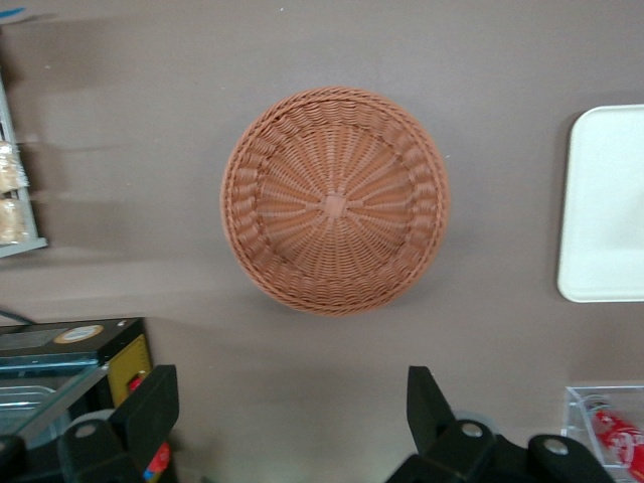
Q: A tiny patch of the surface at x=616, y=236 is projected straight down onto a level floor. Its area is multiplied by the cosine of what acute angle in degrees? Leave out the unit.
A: 0
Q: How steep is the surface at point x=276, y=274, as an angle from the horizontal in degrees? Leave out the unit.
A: 58
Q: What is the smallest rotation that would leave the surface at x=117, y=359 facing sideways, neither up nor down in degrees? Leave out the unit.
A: 3
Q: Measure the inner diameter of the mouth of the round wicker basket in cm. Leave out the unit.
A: 27.4
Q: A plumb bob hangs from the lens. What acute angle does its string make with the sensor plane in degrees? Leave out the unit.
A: 78
